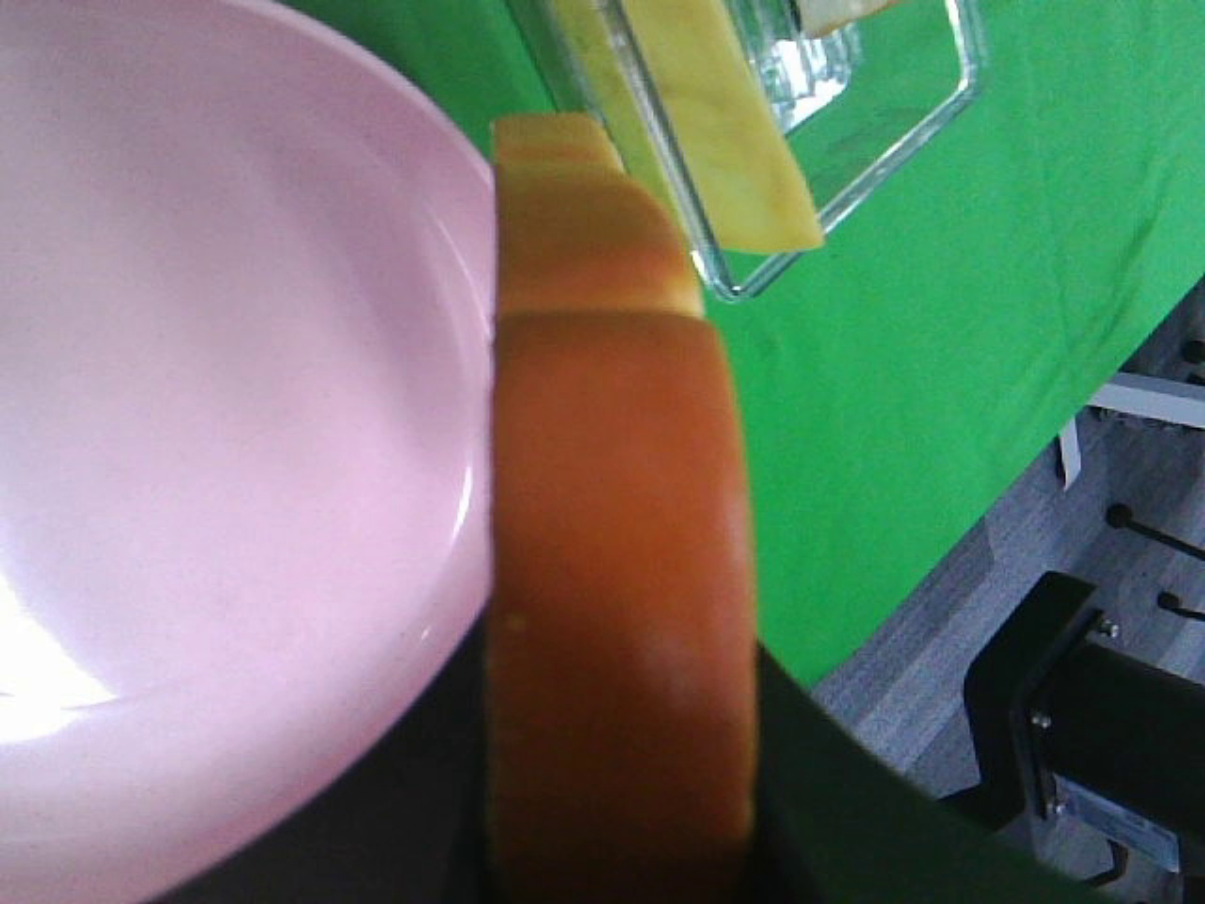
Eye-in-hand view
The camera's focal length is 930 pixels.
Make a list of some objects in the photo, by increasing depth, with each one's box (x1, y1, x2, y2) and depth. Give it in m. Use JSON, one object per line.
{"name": "pink bowl", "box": [0, 0, 493, 904], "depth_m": 0.220}
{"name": "yellow sponge", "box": [552, 0, 823, 252], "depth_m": 0.226}
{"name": "clear plastic container", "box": [510, 0, 987, 299], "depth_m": 0.334}

